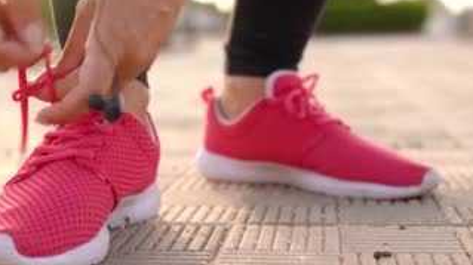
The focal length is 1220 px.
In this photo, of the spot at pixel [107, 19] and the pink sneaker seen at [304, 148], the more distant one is the pink sneaker seen at [304, 148].
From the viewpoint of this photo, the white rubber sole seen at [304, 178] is 1135 mm away.
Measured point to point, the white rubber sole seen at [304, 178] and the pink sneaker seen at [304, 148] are 30 mm apart.
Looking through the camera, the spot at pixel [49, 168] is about 924 mm away.
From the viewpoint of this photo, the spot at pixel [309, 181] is 1129 mm away.
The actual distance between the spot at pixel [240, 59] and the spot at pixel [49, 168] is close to 292 mm.
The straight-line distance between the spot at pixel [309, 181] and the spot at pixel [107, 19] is 396 mm.
